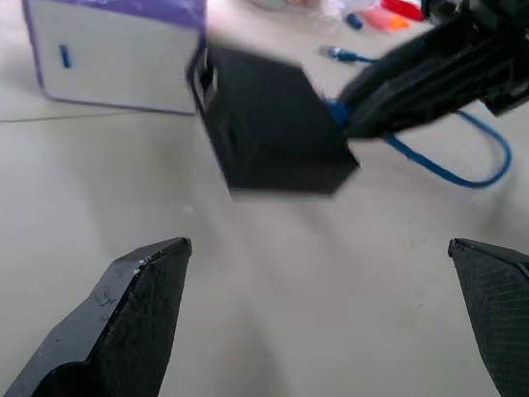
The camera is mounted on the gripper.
Question: Judging by the image, how wide do you think the small black box at (274, 134) is? (Unit: cm) A rough figure will do.
Answer: 4 cm

